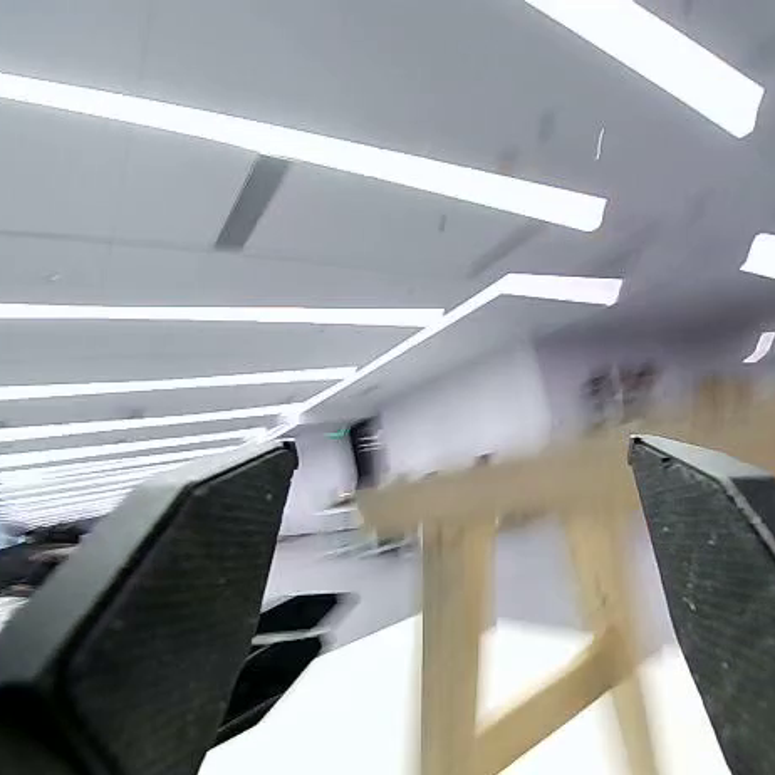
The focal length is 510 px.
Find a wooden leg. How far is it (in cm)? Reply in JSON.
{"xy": [458, 655], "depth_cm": 21.2}
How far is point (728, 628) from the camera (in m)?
0.067
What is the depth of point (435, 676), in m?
0.211
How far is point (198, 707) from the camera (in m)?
0.072
